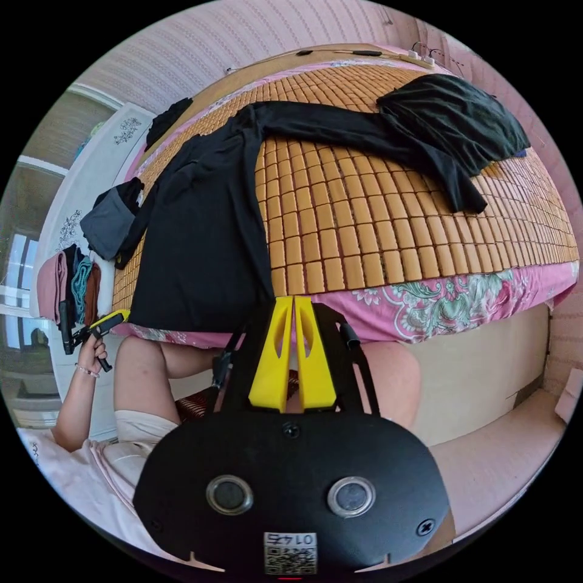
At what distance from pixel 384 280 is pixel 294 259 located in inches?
4.37

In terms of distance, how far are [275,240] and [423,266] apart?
0.626 ft

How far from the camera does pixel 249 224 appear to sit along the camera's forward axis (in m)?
0.23

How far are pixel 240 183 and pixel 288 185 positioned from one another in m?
0.09

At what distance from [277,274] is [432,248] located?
19.9cm

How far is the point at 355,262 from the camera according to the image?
187mm

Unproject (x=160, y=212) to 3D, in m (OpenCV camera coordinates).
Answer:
(-0.335, -0.216, 0.327)

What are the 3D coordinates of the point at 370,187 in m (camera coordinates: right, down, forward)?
(0.104, -0.146, 0.185)

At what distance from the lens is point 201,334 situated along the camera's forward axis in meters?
0.28

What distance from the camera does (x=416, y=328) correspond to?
177 mm

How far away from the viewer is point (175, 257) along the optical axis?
28.6 centimetres

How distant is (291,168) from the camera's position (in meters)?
0.23

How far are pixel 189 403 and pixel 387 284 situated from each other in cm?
52.5

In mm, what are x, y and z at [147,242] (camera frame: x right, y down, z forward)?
(-369, -142, 329)

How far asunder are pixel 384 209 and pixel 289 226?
0.13m

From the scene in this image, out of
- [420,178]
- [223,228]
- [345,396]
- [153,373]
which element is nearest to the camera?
[345,396]

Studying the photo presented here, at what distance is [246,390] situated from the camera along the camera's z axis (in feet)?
0.20

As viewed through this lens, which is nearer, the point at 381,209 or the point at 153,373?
the point at 381,209

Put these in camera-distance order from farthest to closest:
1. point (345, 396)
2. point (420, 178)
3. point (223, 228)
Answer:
point (223, 228) > point (420, 178) > point (345, 396)

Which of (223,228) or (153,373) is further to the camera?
(153,373)

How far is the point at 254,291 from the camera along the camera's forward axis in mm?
226

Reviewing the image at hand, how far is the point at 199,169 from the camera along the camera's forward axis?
11.36 inches

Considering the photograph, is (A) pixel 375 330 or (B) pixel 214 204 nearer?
(A) pixel 375 330
